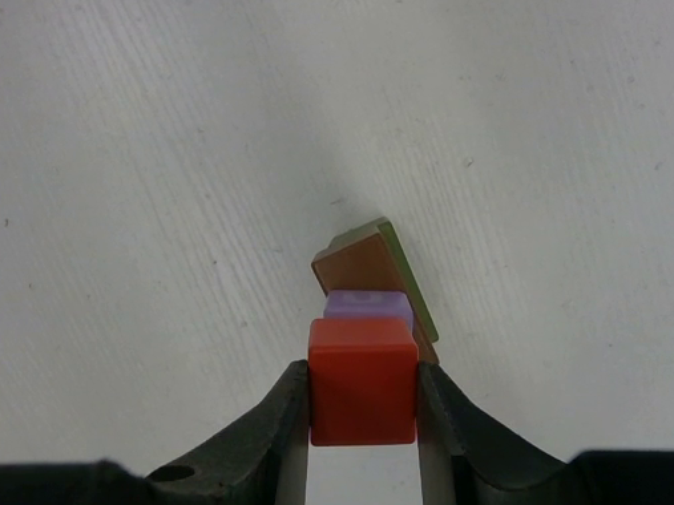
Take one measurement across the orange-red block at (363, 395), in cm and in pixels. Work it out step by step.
Actual span ≈ 3.6 cm
Edges: (363, 318), (363, 444)
Apparent span = 444 - 318 = 126 px
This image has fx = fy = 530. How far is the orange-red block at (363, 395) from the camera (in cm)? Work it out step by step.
Distance from the camera = focal length × actual span / apparent span = 530 × 3.6 / 126 = 15.1 cm
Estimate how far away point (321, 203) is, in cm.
25.3
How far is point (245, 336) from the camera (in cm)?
26.6
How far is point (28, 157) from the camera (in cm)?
24.3
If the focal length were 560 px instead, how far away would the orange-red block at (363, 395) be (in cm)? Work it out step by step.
Distance from the camera = focal length × actual span / apparent span = 560 × 3.6 / 126 = 16.0 cm
